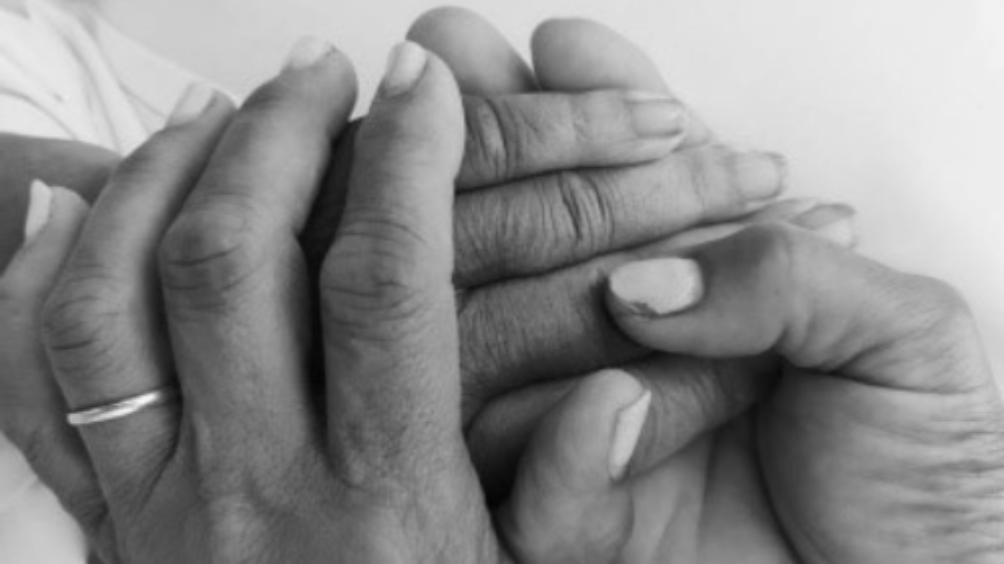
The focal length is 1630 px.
I'd like to know which is nearer the camera: the silver ring or the point at 826,115.
1. the silver ring
2. the point at 826,115
Answer: 1. the silver ring
What depth would a depth sensor at the camera report for the point at 527,189?
1. 31.2 centimetres
2. 14.4 centimetres
3. 6.6 centimetres
4. 3.1 centimetres
Answer: 1. 31.2 centimetres
From where this photo was taken, how far away is the point at 57,217?
1. 29.1 centimetres
2. 19.2 centimetres
Answer: 1. 29.1 centimetres
